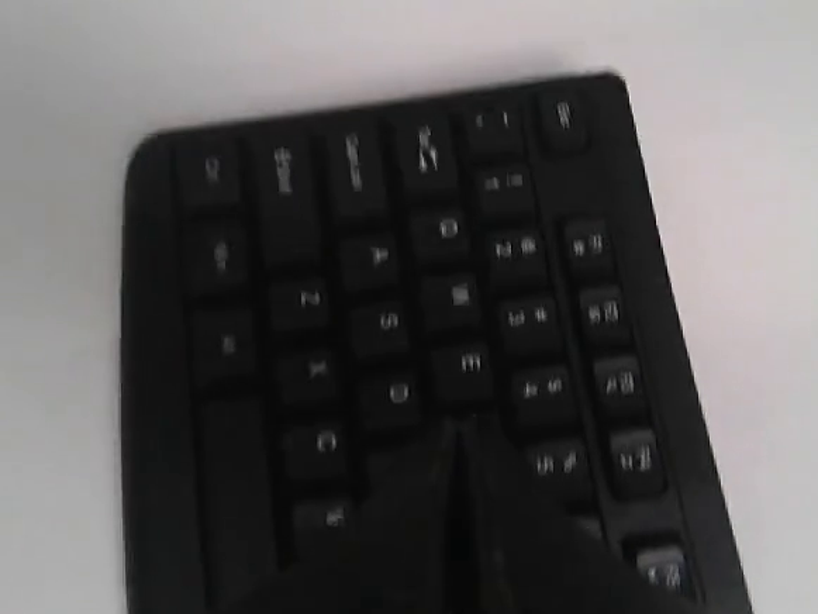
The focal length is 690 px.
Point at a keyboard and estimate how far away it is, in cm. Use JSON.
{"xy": [241, 354], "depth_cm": 17.3}
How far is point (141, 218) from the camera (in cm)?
18.5
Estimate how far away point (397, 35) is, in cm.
21.3
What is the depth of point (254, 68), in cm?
21.0
